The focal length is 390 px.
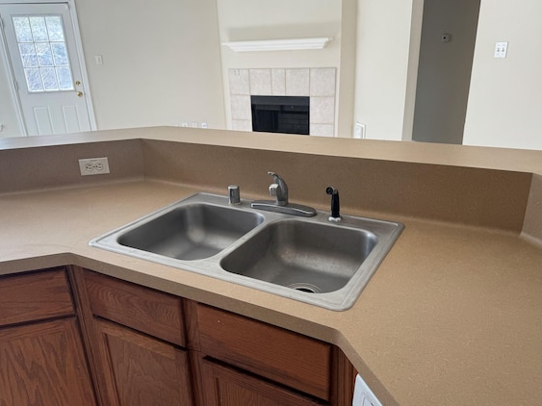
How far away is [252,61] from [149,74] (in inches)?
55.6

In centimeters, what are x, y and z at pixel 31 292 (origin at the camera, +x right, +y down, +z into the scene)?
(-68, 26, 111)

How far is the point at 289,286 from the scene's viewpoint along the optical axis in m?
1.20

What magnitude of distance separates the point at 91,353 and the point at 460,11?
5.32m

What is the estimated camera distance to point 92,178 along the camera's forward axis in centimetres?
167

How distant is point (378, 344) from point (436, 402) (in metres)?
0.14

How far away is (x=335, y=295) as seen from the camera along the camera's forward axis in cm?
84

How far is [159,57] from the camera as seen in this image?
5323 mm

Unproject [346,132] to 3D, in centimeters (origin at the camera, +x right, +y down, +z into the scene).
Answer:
(89, -84, 471)

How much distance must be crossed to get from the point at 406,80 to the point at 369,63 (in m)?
0.97

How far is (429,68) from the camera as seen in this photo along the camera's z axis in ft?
16.4

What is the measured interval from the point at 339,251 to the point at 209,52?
4834 mm

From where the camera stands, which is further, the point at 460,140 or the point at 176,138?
the point at 460,140

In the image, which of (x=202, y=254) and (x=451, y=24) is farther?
(x=451, y=24)

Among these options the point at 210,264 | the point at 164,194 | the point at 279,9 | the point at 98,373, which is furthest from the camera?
the point at 279,9

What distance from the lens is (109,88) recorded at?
5.21 meters

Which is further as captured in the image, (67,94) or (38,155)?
(67,94)

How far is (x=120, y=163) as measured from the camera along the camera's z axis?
1696 mm

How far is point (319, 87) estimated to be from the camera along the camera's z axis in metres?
4.68

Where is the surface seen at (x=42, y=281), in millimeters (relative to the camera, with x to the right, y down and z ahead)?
(-645, 222, 1108)

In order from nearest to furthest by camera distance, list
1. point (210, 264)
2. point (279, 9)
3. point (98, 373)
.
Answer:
point (210, 264) → point (98, 373) → point (279, 9)

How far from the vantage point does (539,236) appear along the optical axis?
3.47 ft

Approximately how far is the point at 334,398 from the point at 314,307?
206mm
